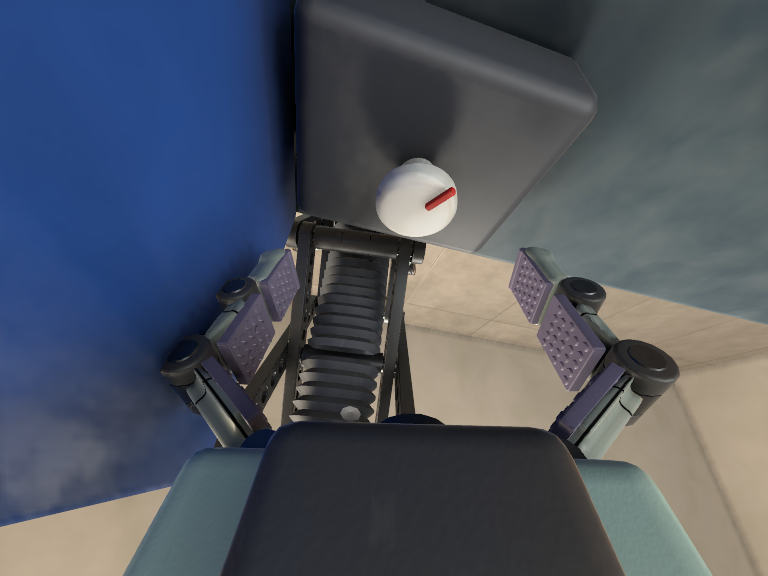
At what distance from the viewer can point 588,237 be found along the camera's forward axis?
8.80 inches

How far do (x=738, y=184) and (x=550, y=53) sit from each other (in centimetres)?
16.2

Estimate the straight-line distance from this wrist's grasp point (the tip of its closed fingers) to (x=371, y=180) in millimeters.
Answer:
47

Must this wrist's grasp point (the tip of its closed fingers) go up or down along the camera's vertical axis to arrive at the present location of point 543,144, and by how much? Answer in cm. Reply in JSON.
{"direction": "up", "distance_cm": 5.1}

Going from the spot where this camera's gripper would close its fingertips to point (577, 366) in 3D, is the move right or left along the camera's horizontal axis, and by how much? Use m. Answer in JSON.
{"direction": "right", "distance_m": 0.052}

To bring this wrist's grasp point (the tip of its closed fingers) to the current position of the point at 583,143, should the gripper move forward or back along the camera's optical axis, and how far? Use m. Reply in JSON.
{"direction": "forward", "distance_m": 0.023}

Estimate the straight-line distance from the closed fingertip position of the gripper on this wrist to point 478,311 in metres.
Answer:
1.80

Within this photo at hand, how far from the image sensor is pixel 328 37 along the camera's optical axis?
0.315 ft

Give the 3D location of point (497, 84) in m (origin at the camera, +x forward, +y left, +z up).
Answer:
(0.104, -0.041, 0.074)

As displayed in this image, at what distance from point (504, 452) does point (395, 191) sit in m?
0.10

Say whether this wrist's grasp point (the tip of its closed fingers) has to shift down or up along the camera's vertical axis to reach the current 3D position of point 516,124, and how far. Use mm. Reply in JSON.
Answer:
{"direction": "up", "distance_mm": 56}

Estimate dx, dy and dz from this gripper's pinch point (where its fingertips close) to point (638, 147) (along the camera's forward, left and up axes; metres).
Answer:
(0.022, -0.136, 0.070)

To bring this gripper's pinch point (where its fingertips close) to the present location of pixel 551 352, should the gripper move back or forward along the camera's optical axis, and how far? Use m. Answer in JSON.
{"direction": "back", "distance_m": 0.035}

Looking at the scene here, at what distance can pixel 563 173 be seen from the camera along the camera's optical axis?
179mm

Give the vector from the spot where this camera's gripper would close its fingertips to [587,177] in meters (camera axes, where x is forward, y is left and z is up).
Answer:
(0.041, -0.120, 0.060)

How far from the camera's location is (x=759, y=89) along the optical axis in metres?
0.13

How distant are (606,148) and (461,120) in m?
0.11

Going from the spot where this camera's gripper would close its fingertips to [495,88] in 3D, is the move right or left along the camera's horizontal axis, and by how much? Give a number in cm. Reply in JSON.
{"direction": "right", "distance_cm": 3.2}

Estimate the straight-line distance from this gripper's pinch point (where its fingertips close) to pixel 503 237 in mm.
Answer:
132

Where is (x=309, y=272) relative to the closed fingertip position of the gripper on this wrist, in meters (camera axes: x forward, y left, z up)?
(0.411, 0.154, 0.020)
